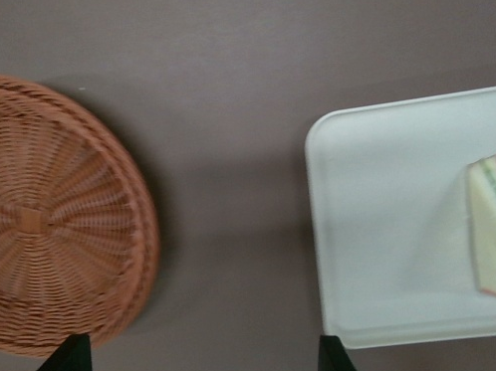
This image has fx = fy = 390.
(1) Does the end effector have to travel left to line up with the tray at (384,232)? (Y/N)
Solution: N
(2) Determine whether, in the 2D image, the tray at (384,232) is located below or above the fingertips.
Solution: above
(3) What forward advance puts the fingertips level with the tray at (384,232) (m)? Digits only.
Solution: 0.244
